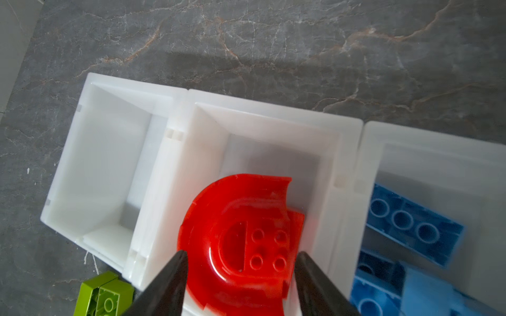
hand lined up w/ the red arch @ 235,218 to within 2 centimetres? Yep.
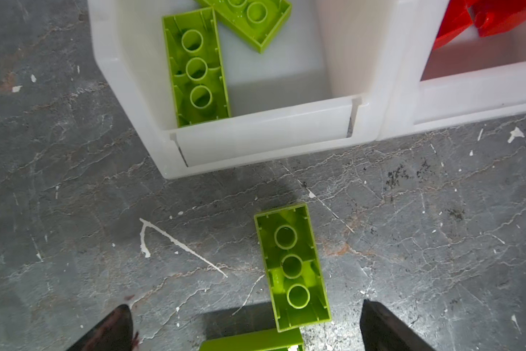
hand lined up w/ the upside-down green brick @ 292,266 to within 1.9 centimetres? Nope.
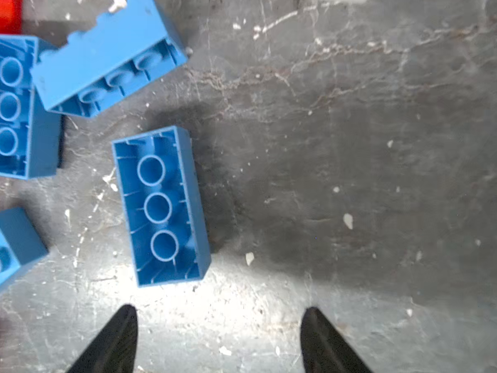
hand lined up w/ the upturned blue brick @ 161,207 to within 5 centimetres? Yep.
